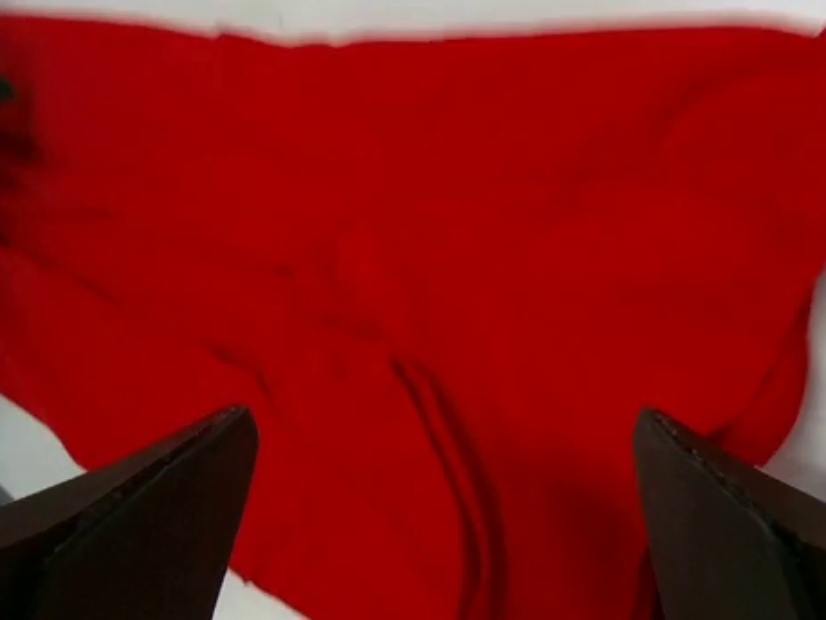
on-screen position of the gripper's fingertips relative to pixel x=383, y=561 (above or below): above
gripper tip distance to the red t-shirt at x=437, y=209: 13.9 cm
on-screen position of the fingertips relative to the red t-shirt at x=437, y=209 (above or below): below
